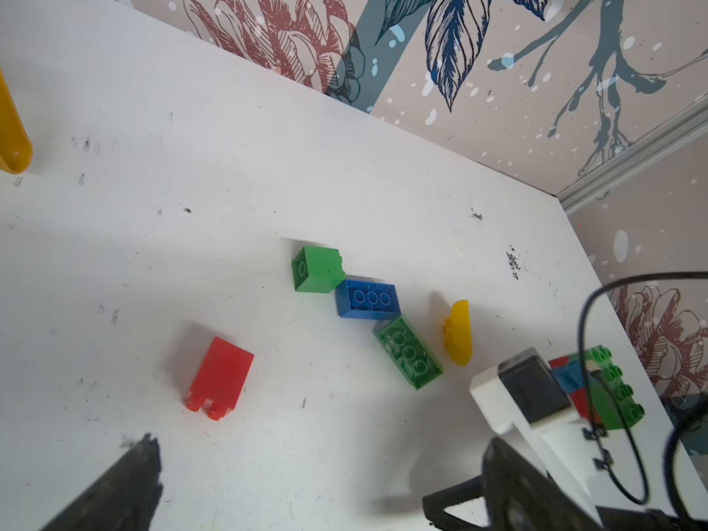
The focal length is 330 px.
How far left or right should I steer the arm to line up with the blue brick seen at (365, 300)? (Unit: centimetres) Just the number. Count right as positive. 5
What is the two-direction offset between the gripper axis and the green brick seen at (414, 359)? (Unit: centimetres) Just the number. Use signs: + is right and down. (9, 14)
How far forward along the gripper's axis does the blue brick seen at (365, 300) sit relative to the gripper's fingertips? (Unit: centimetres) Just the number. 22
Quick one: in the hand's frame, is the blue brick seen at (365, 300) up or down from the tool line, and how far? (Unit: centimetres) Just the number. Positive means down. 9
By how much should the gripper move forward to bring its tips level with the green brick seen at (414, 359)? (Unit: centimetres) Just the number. 19
